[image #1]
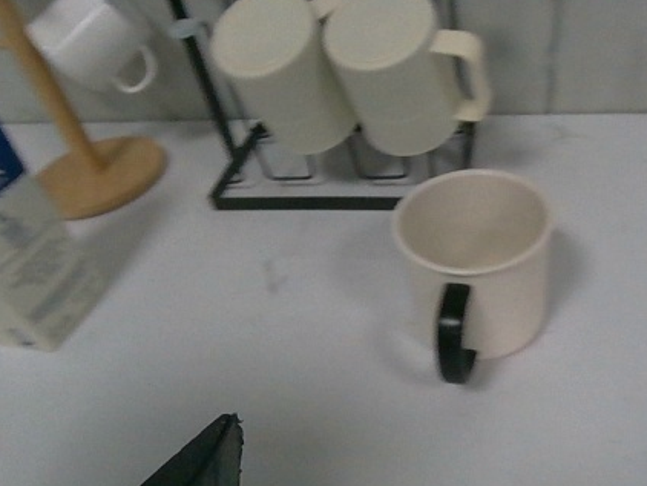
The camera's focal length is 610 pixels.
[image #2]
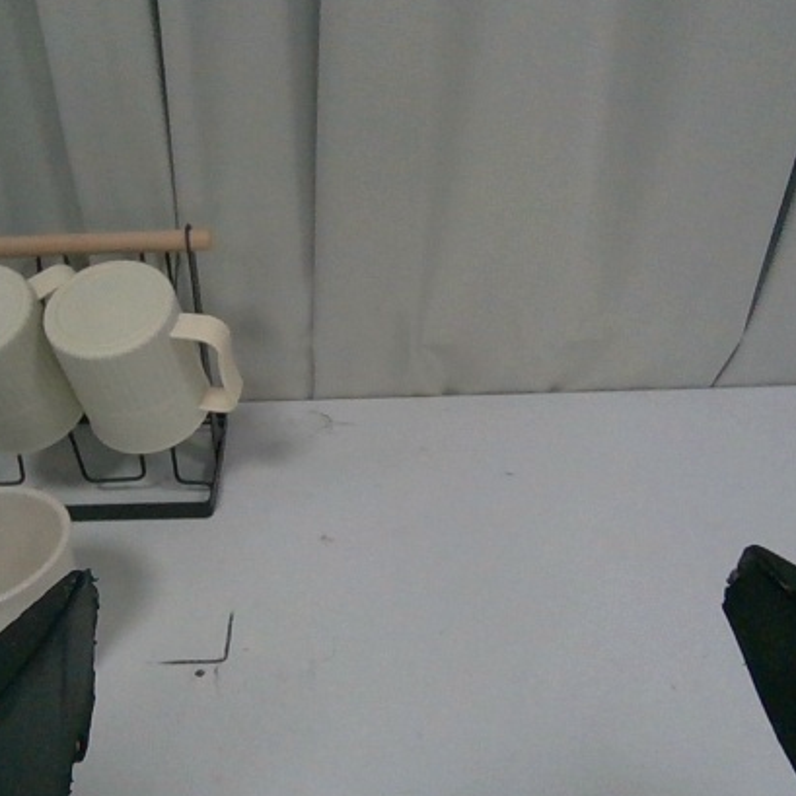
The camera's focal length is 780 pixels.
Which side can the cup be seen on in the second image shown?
left
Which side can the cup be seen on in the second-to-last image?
right
